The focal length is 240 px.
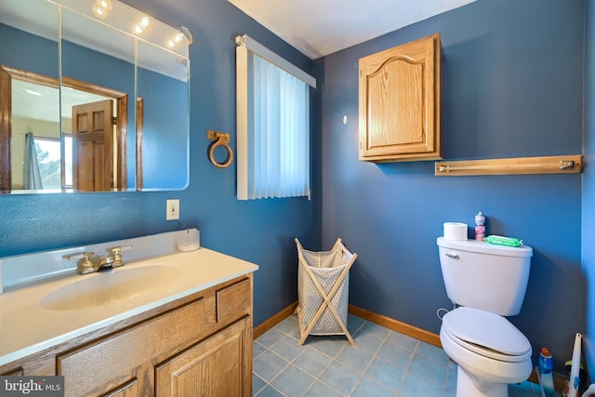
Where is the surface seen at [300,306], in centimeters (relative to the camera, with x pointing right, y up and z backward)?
(3, -86, -193)

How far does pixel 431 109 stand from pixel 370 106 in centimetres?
41

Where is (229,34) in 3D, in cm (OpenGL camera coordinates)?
(-46, 110, -162)

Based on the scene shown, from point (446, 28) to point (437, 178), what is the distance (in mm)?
1054

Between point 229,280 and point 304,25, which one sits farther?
point 304,25

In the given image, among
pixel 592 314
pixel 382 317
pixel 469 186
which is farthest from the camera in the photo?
pixel 382 317

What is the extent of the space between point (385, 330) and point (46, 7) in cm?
273

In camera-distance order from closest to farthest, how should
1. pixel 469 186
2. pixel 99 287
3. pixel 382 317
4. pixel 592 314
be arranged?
pixel 99 287 < pixel 592 314 < pixel 469 186 < pixel 382 317

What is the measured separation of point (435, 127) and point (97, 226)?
1.92 metres

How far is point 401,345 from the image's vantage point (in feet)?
5.91

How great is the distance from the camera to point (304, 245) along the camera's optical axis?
91.5 inches

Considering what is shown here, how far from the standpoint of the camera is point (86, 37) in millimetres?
1064

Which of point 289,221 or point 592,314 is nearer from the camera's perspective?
point 592,314

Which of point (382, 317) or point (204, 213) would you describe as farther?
point (382, 317)

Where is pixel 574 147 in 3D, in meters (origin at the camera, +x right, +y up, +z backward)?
(1.55, 0.29, -1.35)

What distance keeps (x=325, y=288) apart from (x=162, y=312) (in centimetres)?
125

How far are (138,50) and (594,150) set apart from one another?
7.50 ft

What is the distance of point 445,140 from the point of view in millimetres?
1724

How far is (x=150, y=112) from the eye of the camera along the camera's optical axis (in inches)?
49.9

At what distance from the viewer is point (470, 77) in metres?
1.63

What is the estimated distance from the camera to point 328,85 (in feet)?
7.54

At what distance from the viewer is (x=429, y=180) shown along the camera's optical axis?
181 cm

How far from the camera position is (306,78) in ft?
6.79
